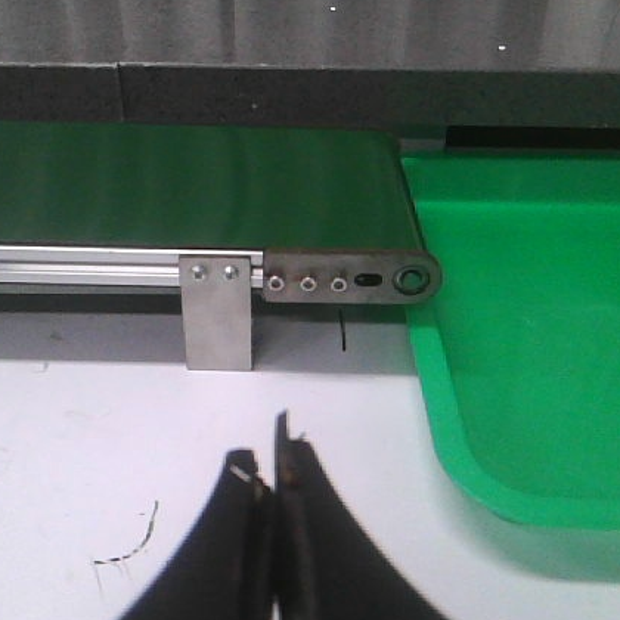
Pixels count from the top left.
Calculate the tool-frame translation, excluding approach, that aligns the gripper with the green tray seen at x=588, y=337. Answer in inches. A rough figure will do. right 7 inches, down 3 inches
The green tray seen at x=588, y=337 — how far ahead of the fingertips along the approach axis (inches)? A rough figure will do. 11 inches
